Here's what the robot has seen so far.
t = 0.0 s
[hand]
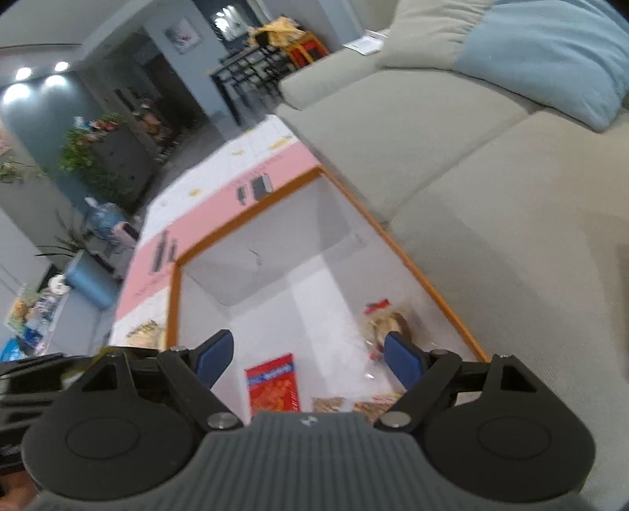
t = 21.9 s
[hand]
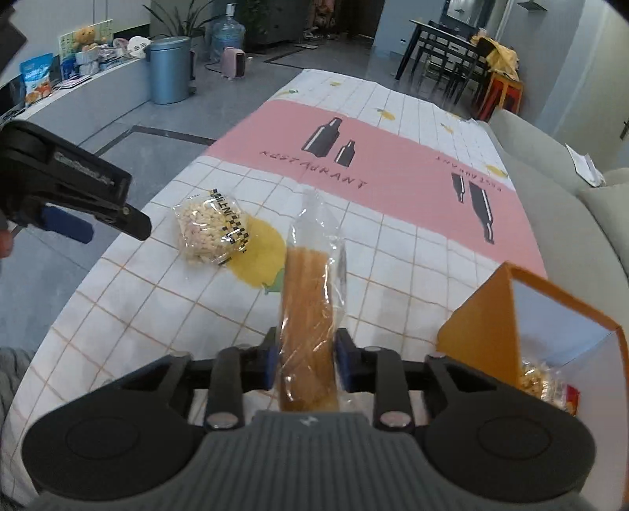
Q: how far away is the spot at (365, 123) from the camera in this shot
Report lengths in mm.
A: 557 mm
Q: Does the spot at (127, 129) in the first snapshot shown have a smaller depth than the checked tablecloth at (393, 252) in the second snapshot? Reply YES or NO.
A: NO
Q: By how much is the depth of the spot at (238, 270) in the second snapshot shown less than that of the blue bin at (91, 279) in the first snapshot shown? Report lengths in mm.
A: 1257 mm
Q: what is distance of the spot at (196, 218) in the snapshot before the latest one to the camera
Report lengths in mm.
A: 681 mm
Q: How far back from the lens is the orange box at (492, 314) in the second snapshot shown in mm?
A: 186 mm
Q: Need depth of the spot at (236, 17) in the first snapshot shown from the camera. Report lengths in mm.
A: 3479 mm
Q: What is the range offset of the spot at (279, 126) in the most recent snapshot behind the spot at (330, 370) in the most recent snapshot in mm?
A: 362 mm
